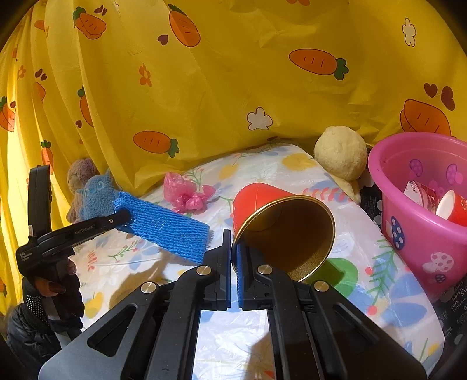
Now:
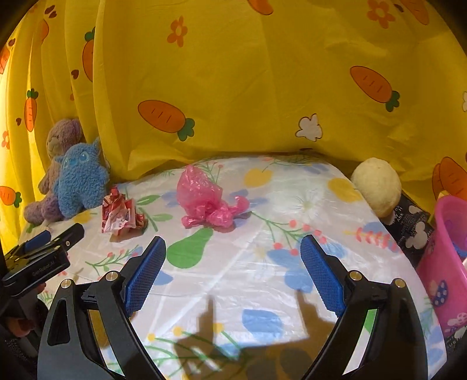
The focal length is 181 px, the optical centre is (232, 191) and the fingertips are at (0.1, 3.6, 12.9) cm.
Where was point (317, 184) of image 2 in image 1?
[272, 163]
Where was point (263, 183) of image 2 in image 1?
[232, 174]
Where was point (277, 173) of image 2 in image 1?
[242, 164]
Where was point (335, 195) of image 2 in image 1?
[287, 168]
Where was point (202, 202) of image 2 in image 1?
[179, 195]
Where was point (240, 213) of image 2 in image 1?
[209, 198]
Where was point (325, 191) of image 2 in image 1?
[278, 167]
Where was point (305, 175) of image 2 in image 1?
[263, 159]
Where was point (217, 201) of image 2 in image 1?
[191, 192]
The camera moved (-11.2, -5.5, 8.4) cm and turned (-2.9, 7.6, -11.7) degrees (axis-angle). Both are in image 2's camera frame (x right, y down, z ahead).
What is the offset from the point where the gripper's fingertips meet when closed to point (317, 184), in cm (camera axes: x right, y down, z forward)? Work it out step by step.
Same point in image 1: (272, 163)
Lens distortion: too large to triangulate
Estimated depth ≈ 31.9 cm
Right of the camera ≈ 16.3 cm
Down from the camera ≈ -1.4 cm
Offset = (right, down, depth) - fingertips = (16.3, -1.4, 31.9) - (0.1, 3.6, 12.9) = (16.2, -5.0, 19.0) cm
Is that point where the fingertips would close? no
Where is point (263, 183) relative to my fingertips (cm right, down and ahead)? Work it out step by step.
Same point in image 1: (232, 174)
Lens distortion: small
Without the rotation = (232, 174) rotated by (2.9, -7.6, 11.7) degrees = (212, 162)
Shift in x = 212 - 263 = -51 px
Pixels from centre = 212 - 232 = -20 px
Depth = (focal length · move right - pixels from centre · move ahead) / shift = (181 · (-11.2) - (-20) · 8.4) / (-51) = (-2027.2 - (-168)) / (-51) = -1859.2 / (-51) = 36.5 cm
Right of the camera = (x - centre x) · depth / focal length = (263 - 232) · 36.5 / 181 = 6.3 cm
Down from the camera = (y - centre y) · depth / focal length = (183 - 191) · 36.5 / 181 = -1.6 cm
Offset = (right, down, depth) - fingertips = (6.3, -1.6, 36.5) - (0.1, 3.6, 12.9) = (6.2, -5.2, 23.6) cm
Is that point where the fingertips would close? no
